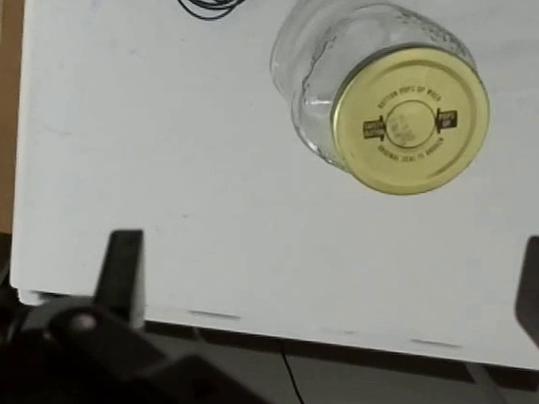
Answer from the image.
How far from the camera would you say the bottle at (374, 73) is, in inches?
11.6 in.
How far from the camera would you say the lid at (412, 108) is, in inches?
11.7 in.
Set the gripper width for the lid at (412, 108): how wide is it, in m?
Close to 0.067 m.
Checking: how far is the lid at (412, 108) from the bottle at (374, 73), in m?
I'd say 0.023 m.
